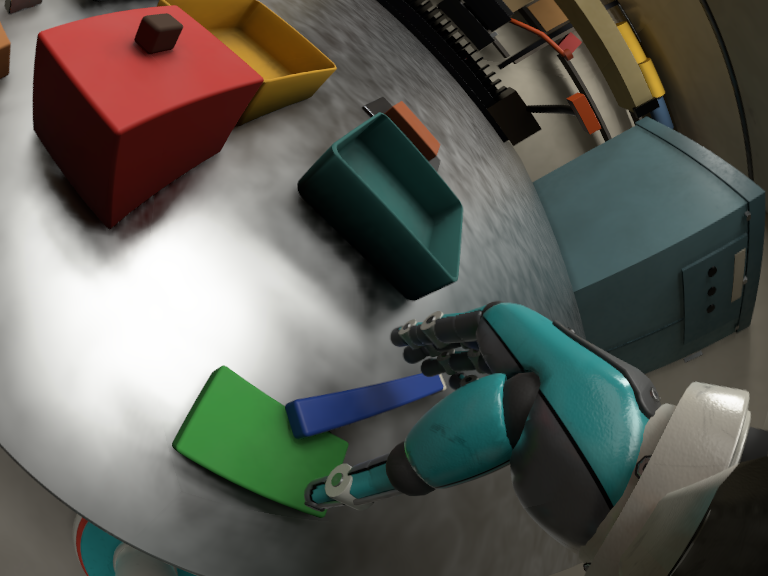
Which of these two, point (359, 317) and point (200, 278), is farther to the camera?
point (359, 317)

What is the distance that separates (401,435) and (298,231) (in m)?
0.15

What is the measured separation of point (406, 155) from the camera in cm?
27.9

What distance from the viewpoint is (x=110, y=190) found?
0.251 ft

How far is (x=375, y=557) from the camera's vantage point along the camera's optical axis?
12.2 centimetres

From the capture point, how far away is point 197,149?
0.12 m

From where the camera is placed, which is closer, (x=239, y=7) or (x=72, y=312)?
(x=72, y=312)

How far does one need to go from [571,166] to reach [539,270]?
2172mm

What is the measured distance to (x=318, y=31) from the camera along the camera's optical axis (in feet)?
1.20

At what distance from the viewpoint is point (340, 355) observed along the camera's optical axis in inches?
6.69

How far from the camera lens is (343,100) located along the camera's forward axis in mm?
308

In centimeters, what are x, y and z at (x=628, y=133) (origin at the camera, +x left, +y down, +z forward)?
(-218.8, -138.2, 179.9)

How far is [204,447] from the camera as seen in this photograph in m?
0.08

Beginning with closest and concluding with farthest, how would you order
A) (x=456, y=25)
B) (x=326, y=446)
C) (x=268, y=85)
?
1. (x=326, y=446)
2. (x=268, y=85)
3. (x=456, y=25)

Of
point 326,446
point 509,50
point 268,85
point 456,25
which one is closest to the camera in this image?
point 326,446

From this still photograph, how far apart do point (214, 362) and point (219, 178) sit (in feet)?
0.35

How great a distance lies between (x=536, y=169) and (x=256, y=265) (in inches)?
173.35

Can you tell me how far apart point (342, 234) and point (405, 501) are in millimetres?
184

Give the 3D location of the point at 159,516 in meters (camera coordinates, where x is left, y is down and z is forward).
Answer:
(0.086, 0.088, 0.068)

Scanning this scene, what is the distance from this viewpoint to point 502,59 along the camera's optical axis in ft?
8.97

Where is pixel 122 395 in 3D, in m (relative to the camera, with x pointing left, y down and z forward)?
(0.101, 0.042, 0.080)

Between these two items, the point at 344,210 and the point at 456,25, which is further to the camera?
the point at 456,25

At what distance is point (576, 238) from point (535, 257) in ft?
3.98
